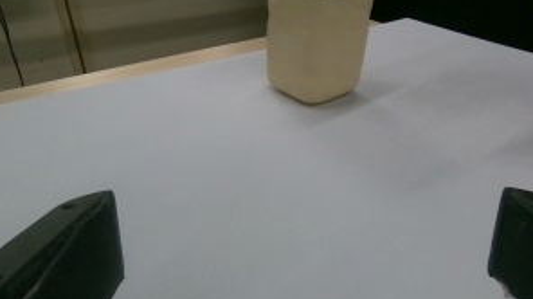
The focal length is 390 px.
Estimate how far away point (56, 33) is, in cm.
132.6
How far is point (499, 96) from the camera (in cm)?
43.9
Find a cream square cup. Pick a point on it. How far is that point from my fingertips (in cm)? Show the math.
Where the fingertips would meet: pixel (300, 204), depth ≈ 11.4 cm
Cream square cup: pixel (317, 26), depth ≈ 35.3 cm
Ahead = object depth - fingertip depth = 35.3 - 11.4 = 23.9 cm
Right of the fingertips ≈ 3.6 cm
Down from the fingertips ≈ -14.5 cm
Straight-line distance = √(ahead² + right² + down²) = √(23.9² + 3.6² + (-14.5)²) = 28.2 cm
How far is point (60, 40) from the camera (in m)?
1.344
